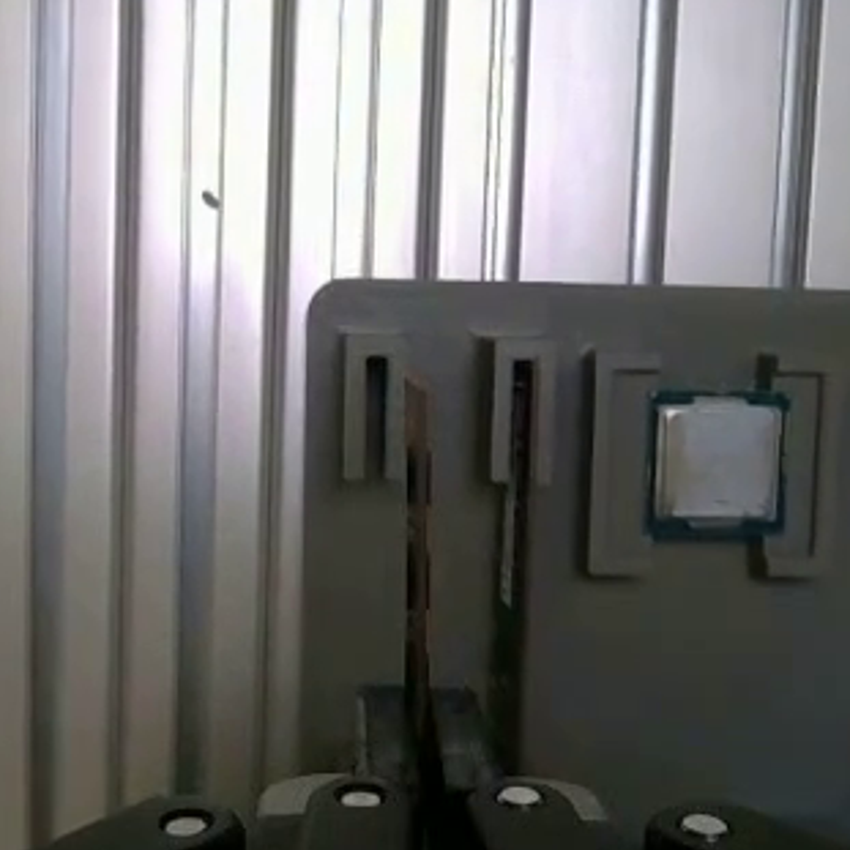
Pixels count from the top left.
Which way should the camera pan to push the square silver processor out of the frame as quickly as possible: left or right?
left
To remove the part of the grey parts tray at (695, 665) from the shot by discarding one half, left or right, which half goes?
right
